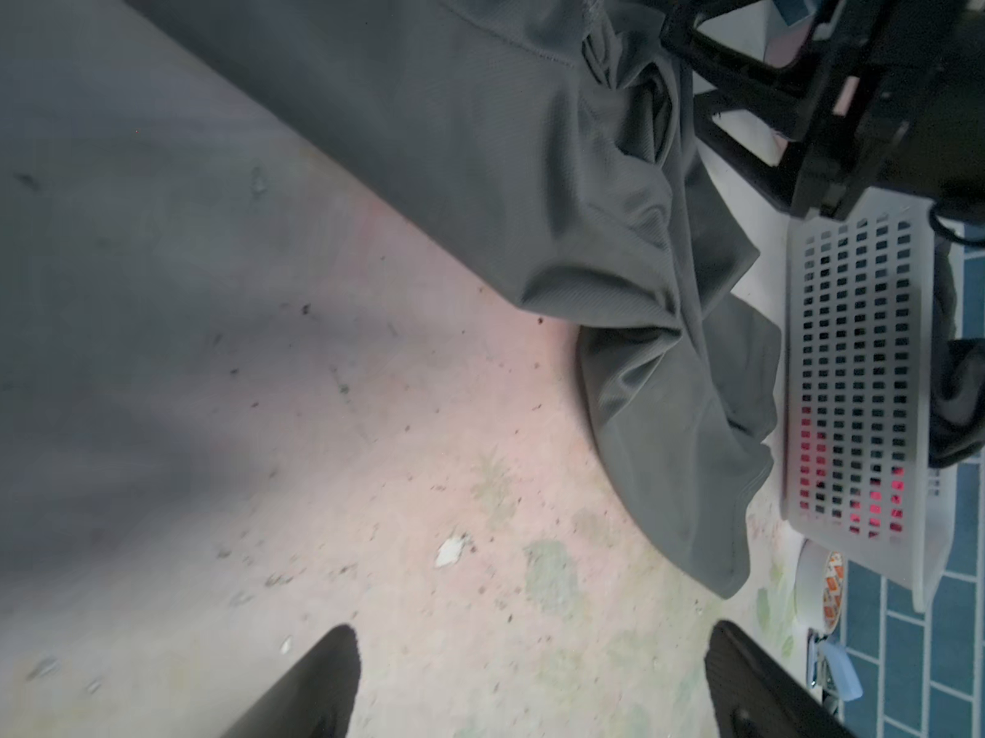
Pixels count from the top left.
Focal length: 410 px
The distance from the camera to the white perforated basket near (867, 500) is 35cm.
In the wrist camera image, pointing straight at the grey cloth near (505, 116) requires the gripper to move up.
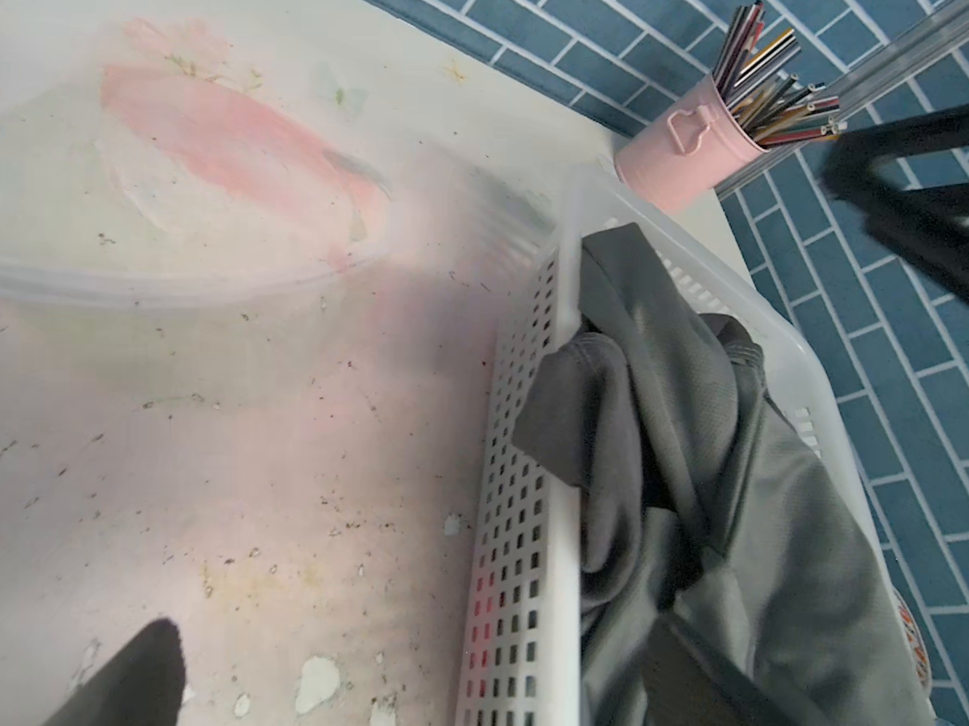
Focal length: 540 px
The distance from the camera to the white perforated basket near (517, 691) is 20cm.
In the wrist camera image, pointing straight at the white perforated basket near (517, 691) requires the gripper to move down.
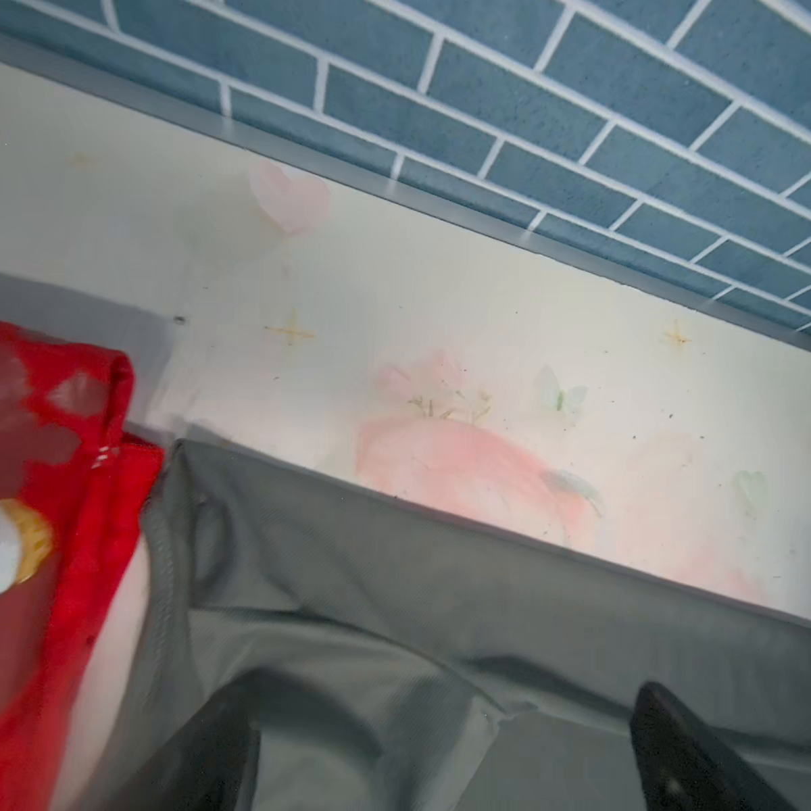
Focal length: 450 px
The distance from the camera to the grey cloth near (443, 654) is 27cm.
